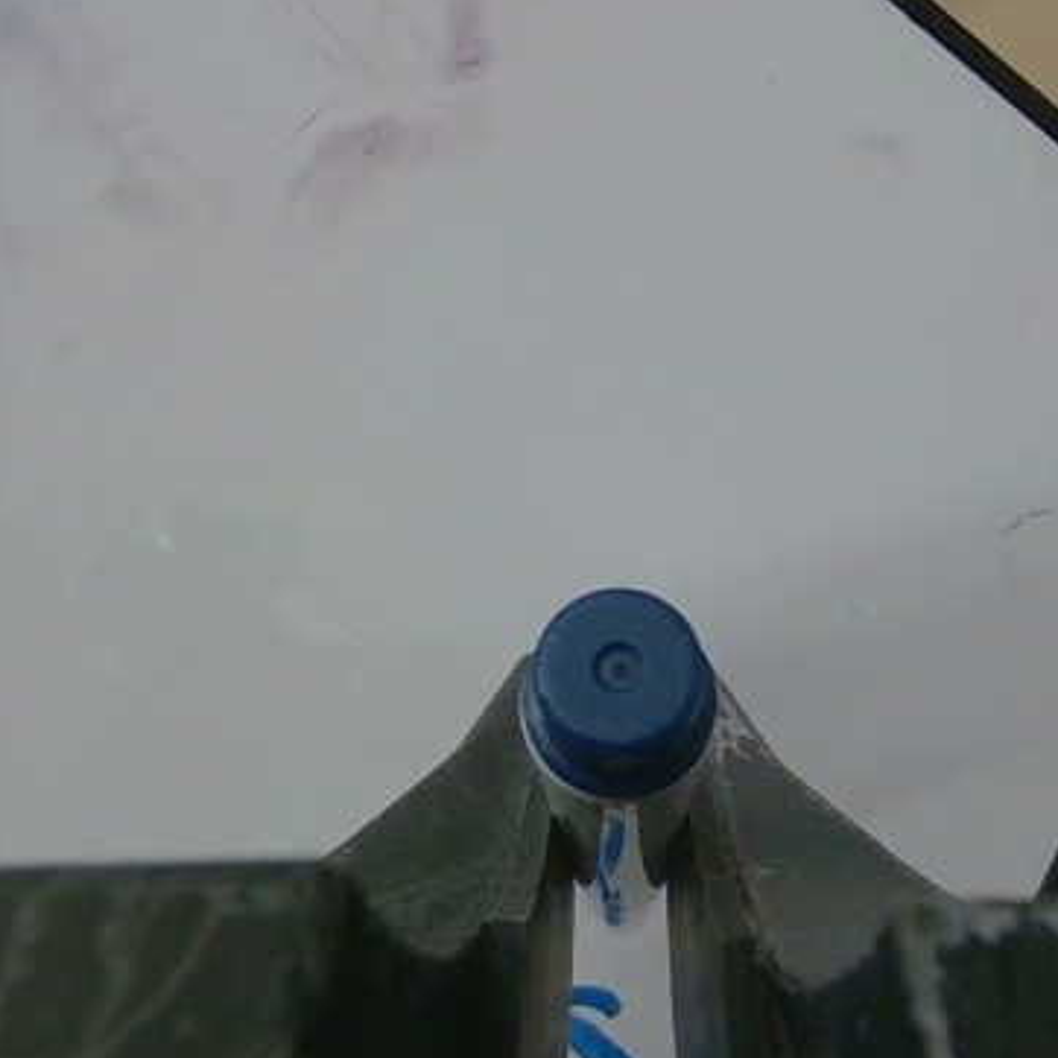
Input: Give your best guess for how wide the small blue marker cap located at [615, 699] is. [millimetres] Format: JSON
Output: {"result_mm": 16}
Input: I need the actual distance from the small blue marker cap located at [615, 699] to the whiteboard located at [194, 223], not the on-screen one. [millimetres] Format: JSON
Output: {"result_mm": 120}
Input: Guess how far the small blue marker cap located at [615, 699] is from the lens. [millimetres] Format: JSON
Output: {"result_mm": 105}
Input: How far away from the viewer does the whiteboard located at [194, 223] sit in millimetres? Format: JSON
Output: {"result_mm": 189}
